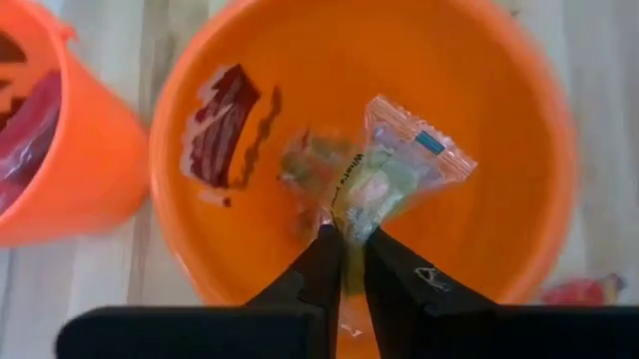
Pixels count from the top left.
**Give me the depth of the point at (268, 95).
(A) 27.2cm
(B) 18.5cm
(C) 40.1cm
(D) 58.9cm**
B

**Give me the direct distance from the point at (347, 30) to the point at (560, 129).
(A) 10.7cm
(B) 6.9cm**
A

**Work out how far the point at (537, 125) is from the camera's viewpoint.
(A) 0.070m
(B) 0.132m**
B

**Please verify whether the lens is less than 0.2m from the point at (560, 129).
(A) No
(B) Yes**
B

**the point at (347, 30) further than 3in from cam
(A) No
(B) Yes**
B

